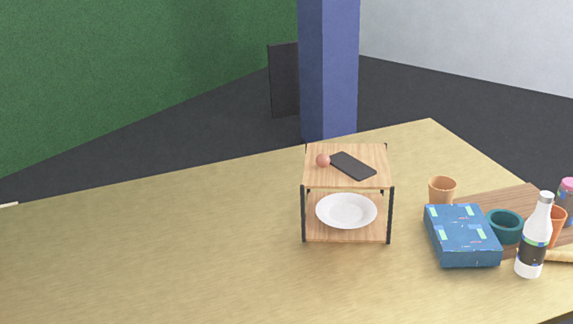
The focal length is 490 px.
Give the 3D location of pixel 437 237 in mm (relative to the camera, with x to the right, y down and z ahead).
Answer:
(393, 196, 1272)

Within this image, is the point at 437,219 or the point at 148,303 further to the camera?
the point at 437,219

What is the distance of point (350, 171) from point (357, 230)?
0.19 m

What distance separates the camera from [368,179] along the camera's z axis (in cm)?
128.0

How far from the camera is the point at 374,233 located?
1362mm

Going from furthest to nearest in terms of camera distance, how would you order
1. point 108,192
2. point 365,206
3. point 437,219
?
point 108,192 > point 365,206 > point 437,219

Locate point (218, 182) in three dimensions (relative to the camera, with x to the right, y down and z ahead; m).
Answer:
(-0.228, 0.070, 1.643)

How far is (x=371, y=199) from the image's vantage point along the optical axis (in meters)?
1.51

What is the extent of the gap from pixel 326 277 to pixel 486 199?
60.2 cm

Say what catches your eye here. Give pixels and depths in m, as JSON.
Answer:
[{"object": "ball", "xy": [323, 160], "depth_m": 1.316}, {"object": "jar", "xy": [570, 198], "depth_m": 1.306}, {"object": "plate", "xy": [345, 210], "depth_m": 1.456}]

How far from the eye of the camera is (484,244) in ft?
4.04

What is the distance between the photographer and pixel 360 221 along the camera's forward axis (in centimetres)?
140.1

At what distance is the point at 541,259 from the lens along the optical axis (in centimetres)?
117.3

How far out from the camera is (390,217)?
4.219 feet

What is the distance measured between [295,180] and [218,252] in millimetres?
410

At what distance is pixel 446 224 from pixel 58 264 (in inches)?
41.33

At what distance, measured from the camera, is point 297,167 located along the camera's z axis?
5.589 feet

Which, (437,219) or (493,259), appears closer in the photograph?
(493,259)
